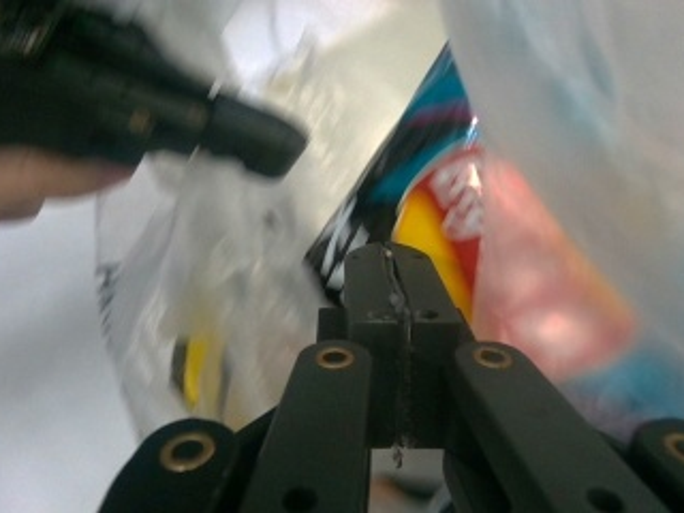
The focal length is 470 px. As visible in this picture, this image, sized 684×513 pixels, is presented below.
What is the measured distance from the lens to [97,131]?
154 mm

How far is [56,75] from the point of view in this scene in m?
0.144

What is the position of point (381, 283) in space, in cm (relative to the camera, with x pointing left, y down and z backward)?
(-0.8, 0.5, -9.4)

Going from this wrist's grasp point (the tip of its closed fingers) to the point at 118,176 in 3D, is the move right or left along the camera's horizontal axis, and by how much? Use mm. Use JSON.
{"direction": "left", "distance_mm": 91}

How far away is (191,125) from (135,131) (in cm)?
1.9

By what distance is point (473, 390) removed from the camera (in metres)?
0.064

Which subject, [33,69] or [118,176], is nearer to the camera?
[33,69]

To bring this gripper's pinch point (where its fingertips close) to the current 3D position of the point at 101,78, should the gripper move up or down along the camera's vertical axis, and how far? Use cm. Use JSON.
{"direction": "up", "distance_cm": 6.6}

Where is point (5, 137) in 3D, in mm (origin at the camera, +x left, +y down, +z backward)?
(110, -39, -150)

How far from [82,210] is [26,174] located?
0.657 feet

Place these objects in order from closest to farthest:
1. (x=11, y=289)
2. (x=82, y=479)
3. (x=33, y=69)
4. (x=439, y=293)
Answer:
(x=439, y=293) < (x=33, y=69) < (x=82, y=479) < (x=11, y=289)

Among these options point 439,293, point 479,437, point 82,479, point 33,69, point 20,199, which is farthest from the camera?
point 82,479

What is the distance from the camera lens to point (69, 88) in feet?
0.476

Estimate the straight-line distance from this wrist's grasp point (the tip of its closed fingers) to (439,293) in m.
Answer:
0.025

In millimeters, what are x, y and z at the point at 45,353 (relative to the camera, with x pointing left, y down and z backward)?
(182, 60, -284)

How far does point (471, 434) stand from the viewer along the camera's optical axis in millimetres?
68

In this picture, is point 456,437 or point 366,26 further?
point 366,26

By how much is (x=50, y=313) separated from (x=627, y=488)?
0.333 metres

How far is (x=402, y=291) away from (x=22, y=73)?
0.135 meters

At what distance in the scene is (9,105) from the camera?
5.67 inches

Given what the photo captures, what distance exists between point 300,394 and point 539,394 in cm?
3.3

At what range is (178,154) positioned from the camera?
0.568ft

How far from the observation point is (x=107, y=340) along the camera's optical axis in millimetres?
279

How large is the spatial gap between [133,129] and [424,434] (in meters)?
0.136

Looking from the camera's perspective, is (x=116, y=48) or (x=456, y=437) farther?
(x=116, y=48)

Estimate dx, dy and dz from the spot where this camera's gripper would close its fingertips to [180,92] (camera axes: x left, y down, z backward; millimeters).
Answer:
(68, -66, -57)

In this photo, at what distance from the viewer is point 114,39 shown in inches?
6.32
